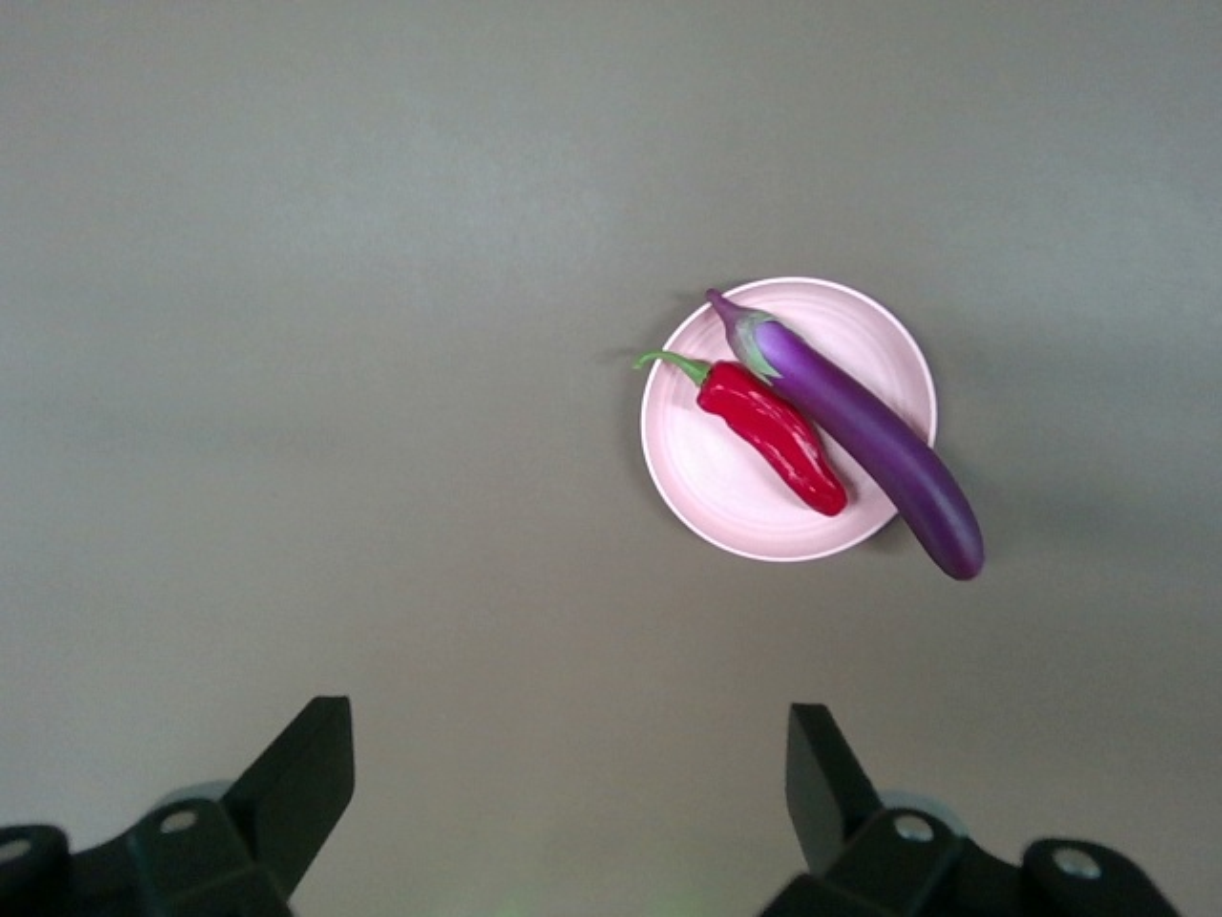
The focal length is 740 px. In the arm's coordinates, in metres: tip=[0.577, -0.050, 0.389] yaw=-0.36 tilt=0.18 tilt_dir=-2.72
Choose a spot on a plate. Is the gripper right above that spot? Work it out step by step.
Plate: at (715, 482)
Going straight down, the gripper lands at: (670, 440)
Error right in the picture ≈ 0.032 m
Error up in the picture ≈ -0.032 m
Picture right, in the arm's axes = (cos(yaw), sin(yaw)) = (cos(-0.36), sin(-0.36)) = (0.936, -0.352)
Picture up, in the arm's axes = (-sin(yaw), cos(yaw)) = (0.352, 0.936)
Move = error right × picture right + error up × picture up = 0.032 × (0.936, -0.352) + (-0.032) × (0.352, 0.936) = (0.019, -0.041) m
Goal = tip + move = (0.577, -0.050) + (0.019, -0.041) = (0.596, -0.091) m
Distance to move = √(0.019² + (-0.041)²) = 0.045 m
Lined up (within 0.02 m)? 0.045 ≥ 0.02, so no
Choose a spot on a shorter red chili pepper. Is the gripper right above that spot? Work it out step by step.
Shorter red chili pepper: at (736, 396)
Going straight down, the gripper lands at: (670, 440)
Error right in the picture ≈ 0.046 m
Error up in the picture ≈ 0.036 m
Picture right, in the arm's axes = (cos(yaw), sin(yaw)) = (cos(-0.36), sin(-0.36)) = (0.936, -0.352)
Picture up, in the arm's axes = (-sin(yaw), cos(yaw)) = (0.352, 0.936)
Move = error right × picture right + error up × picture up = 0.046 × (0.936, -0.352) + 0.036 × (0.352, 0.936) = (0.056, 0.018) m
Goal = tip + move = (0.577, -0.050) + (0.056, 0.018) = (0.633, -0.032) m
Distance to move = √(0.056² + 0.018²) = 0.059 m
Lined up (within 0.02 m)? 0.059 ≥ 0.02, so no
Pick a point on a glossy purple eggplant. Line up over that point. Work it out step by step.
Glossy purple eggplant: at (909, 472)
Going straight down, the gripper lands at: (670, 440)
Error right in the picture ≈ 0.155 m
Error up in the picture ≈ -0.011 m
Picture right, in the arm's axes = (cos(yaw), sin(yaw)) = (cos(-0.36), sin(-0.36)) = (0.936, -0.352)
Picture up, in the arm's axes = (-sin(yaw), cos(yaw)) = (0.352, 0.936)
Move = error right × picture right + error up × picture up = 0.155 × (0.936, -0.352) + (-0.011) × (0.352, 0.936) = (0.141, -0.065) m
Goal = tip + move = (0.577, -0.050) + (0.141, -0.065) = (0.718, -0.115) m
Distance to move = √(0.141² + (-0.065)²) = 0.155 m
Lined up before the move (within 0.02 m)? 0.155 ≥ 0.02, so no
